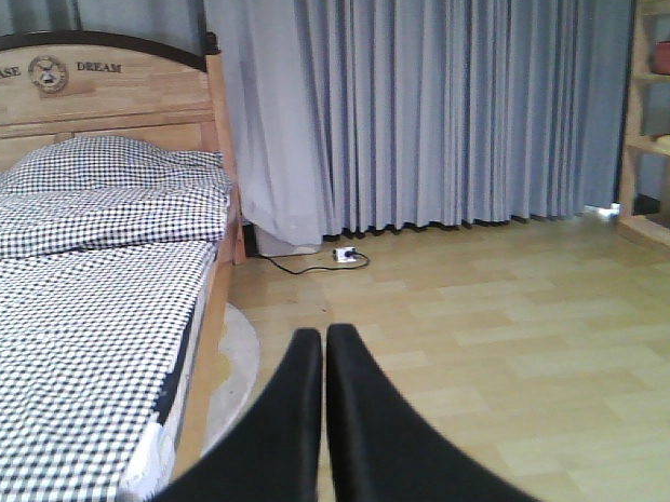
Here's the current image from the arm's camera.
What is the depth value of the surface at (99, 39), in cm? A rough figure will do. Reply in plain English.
Seen from the camera, the surface at (99, 39) lies at a depth of 198 centimetres.
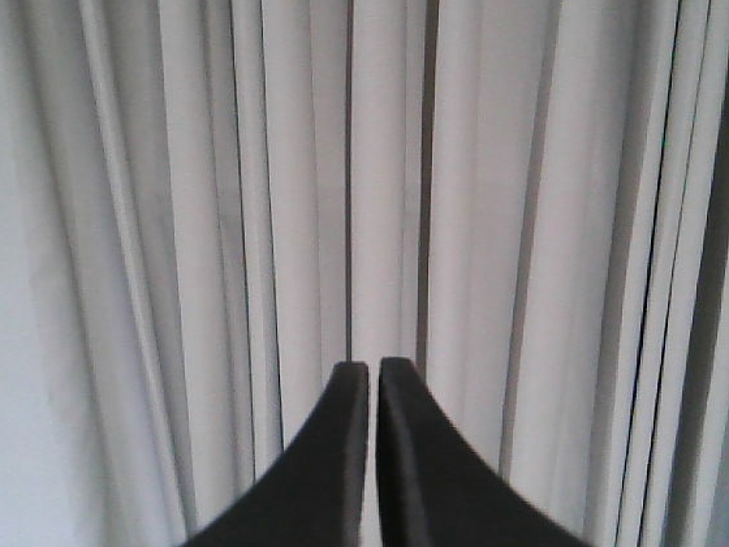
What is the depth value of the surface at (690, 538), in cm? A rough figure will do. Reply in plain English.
Seen from the camera, the surface at (690, 538) lies at a depth of 102 centimetres.
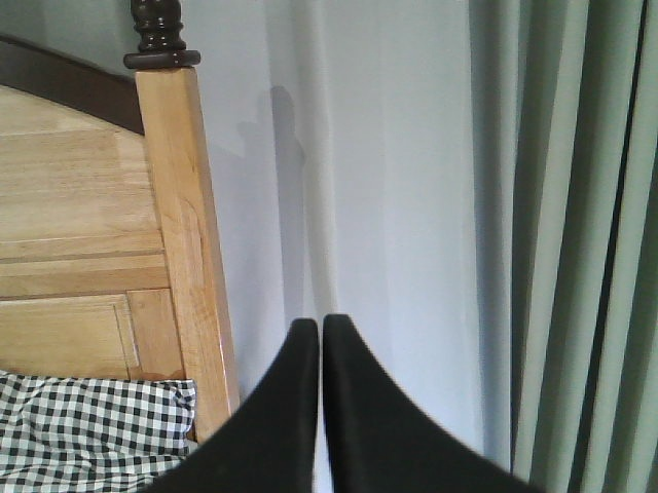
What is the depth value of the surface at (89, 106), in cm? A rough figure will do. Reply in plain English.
Seen from the camera, the surface at (89, 106) lies at a depth of 65 centimetres.
